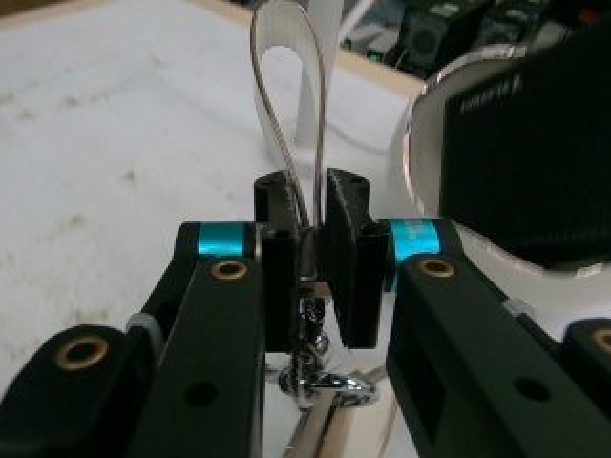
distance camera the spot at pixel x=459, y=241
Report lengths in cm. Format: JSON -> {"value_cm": 9.2}
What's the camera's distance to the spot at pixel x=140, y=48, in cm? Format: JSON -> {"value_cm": 42.2}
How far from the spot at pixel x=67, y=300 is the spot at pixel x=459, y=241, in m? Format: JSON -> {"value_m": 0.203}
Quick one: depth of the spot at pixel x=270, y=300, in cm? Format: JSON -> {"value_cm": 9.2}
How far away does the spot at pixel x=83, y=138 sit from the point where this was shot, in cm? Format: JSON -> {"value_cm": 31.0}
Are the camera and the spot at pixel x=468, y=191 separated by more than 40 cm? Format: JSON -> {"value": false}
